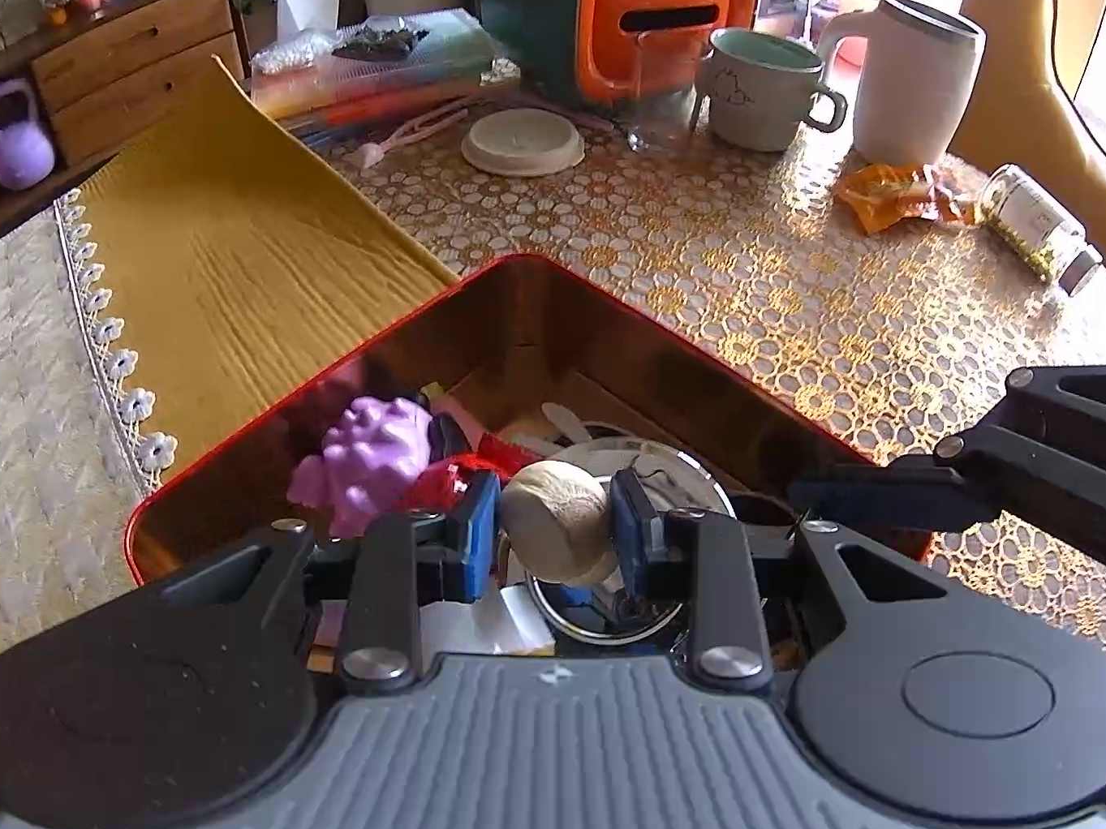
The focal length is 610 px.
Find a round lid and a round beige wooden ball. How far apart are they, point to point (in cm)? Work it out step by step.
Round lid: pixel (524, 139), depth ≈ 39.8 cm
Round beige wooden ball: pixel (561, 521), depth ≈ 13.1 cm
Difference in the image plane ≈ 17.7 cm
Depth difference = 39.8 - 13.1 = 26.7 cm
Distance = √(difference in the image plane² + depth difference²) = √(17.7² + 26.7²) = 32.0 cm
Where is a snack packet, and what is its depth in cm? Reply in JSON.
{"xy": [893, 192], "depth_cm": 35.9}
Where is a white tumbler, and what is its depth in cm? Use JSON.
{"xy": [918, 83], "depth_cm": 35.0}
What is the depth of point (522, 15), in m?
0.405
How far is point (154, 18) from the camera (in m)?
1.006
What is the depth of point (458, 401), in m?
0.226
